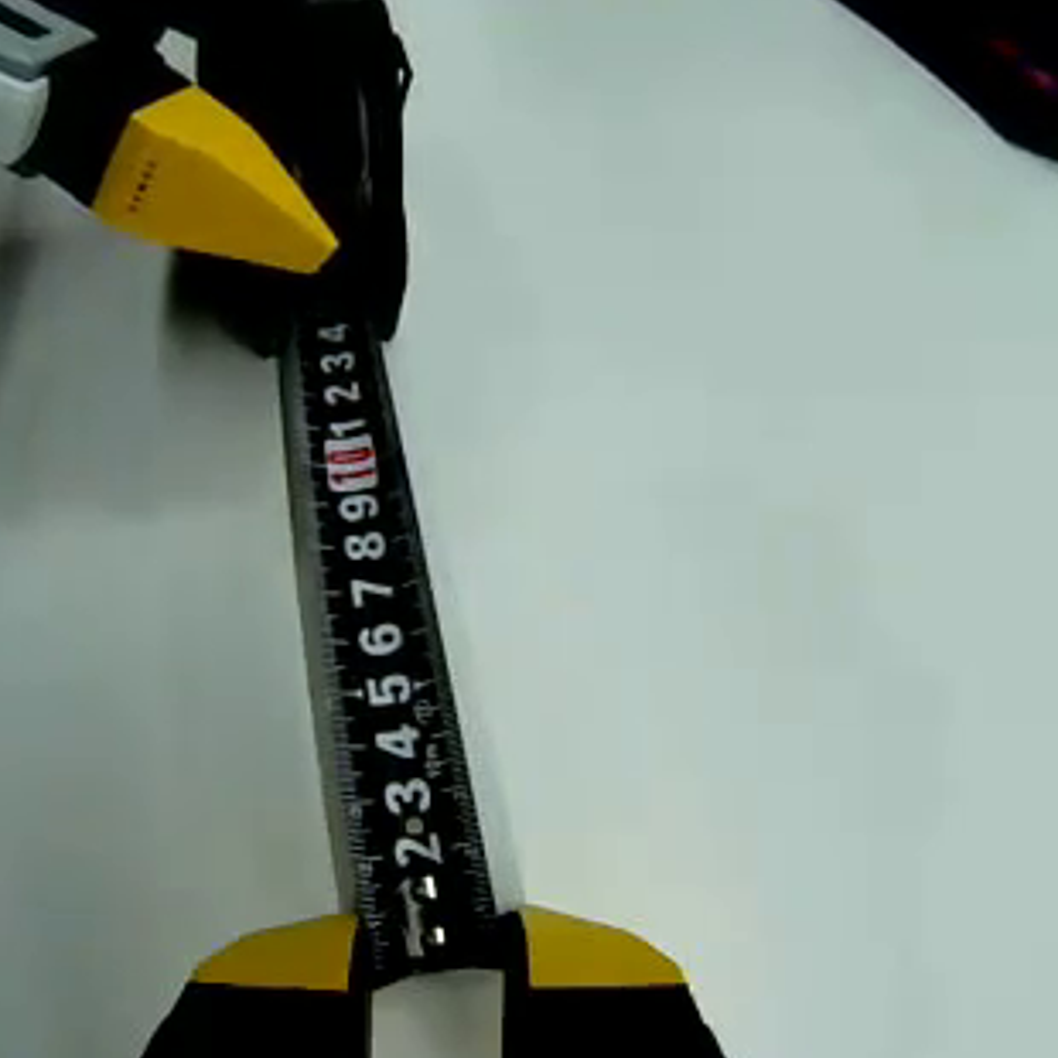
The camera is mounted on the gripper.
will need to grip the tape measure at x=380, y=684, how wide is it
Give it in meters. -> 0.024 m.
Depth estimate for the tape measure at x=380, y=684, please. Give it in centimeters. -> 12.3 cm.
